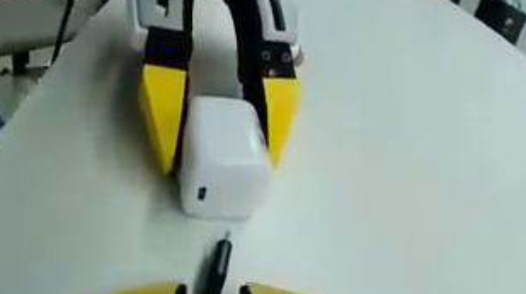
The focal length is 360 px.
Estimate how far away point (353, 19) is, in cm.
51.0
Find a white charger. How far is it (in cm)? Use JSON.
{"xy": [223, 175], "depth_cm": 15.1}
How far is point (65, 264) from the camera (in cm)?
12.9
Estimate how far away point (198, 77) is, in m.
0.267
